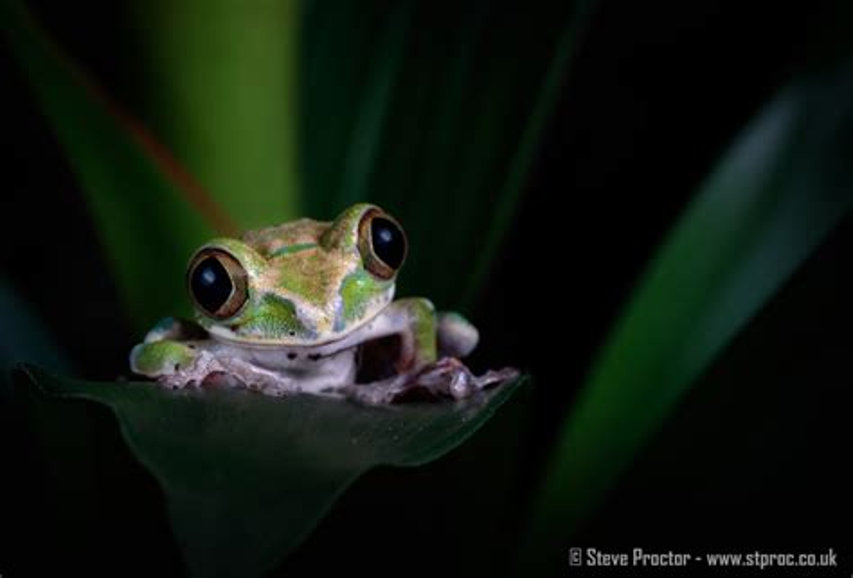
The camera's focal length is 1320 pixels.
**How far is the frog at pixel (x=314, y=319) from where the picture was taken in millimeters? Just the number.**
118

